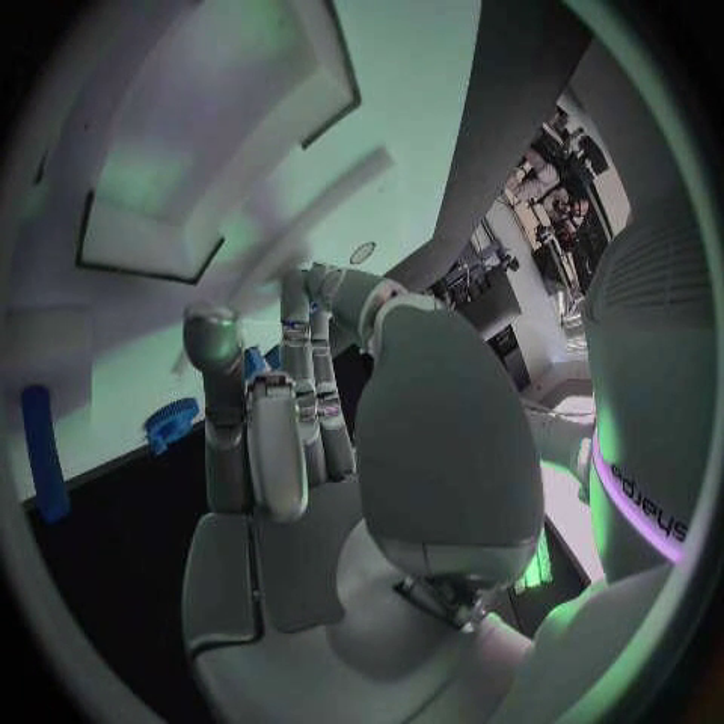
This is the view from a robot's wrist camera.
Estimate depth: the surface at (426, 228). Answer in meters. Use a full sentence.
The range from the camera to the surface at (426, 228) is 0.184 meters.
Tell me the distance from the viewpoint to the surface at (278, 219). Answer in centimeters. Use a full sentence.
In camera coordinates, the surface at (278, 219) has a depth of 7.6 centimeters.
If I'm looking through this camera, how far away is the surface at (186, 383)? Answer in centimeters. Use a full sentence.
From the viewpoint of this photo, the surface at (186, 383) is 13.7 centimeters away.
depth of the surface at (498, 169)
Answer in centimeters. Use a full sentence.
The surface at (498, 169) sits 14.8 centimeters from the camera.
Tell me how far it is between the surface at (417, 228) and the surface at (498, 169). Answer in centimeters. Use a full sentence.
The vector from the surface at (417, 228) to the surface at (498, 169) has a length of 11.4 centimeters.
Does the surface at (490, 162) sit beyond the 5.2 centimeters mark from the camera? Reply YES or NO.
YES.
